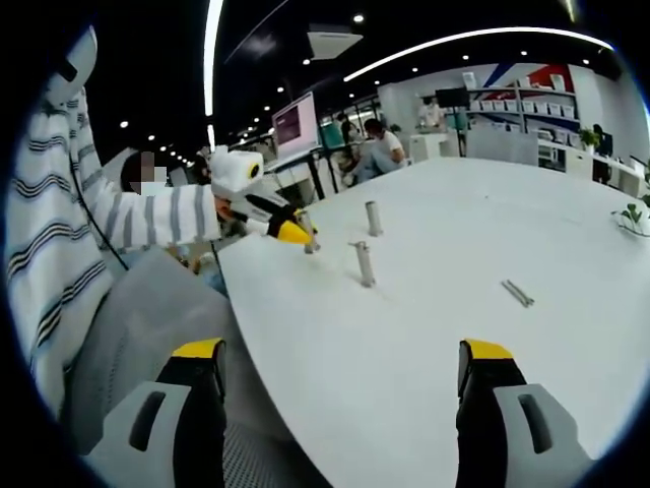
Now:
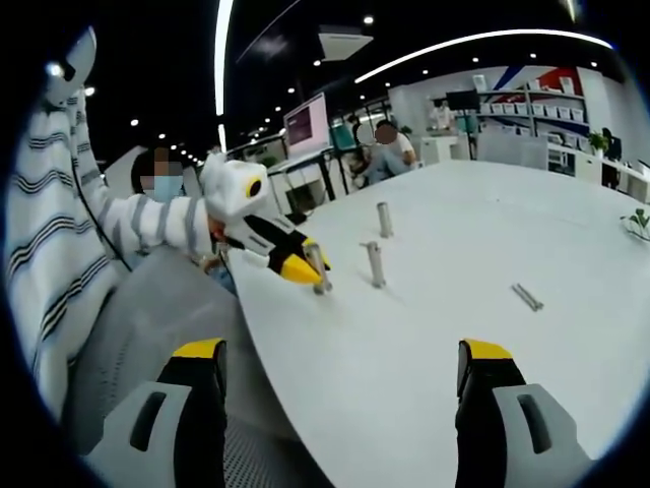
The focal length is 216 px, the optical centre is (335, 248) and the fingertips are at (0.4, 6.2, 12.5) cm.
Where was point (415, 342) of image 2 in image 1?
[407, 340]
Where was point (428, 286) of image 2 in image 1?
[417, 284]
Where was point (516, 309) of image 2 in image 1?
[507, 305]
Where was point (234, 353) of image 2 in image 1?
[230, 353]
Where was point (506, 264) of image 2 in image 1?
[495, 261]
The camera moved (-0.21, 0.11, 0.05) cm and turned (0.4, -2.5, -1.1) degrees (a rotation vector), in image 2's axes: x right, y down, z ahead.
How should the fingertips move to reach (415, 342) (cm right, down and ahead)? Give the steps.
Same point in image 1: (407, 340)
Lens distortion: too large to triangulate
Depth ~ 19.0 cm
Right of the camera ~ 8.0 cm
Down from the camera ~ 9.3 cm
Offset = (right, down, depth) - fingertips = (8.0, 9.3, 19.0) - (0.4, 6.2, 12.5) = (7.6, 3.1, 6.5) cm
Between the fingers? no
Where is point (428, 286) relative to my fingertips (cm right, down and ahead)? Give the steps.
Same point in image 1: (417, 284)
Lens distortion: small
With the camera's turn undone = (417, 284) rotated by (-0.4, 2.5, 1.1) degrees = (427, 288)
Shift in y = 288 - 286 = 2 px, too small to triangulate
Depth ~ 25.6 cm
Right of the camera ~ 11.8 cm
Down from the camera ~ 4.8 cm
Offset = (right, down, depth) - fingertips = (11.8, 4.8, 25.6) - (0.4, 6.2, 12.5) = (11.4, -1.4, 13.1) cm
Between the fingers? no
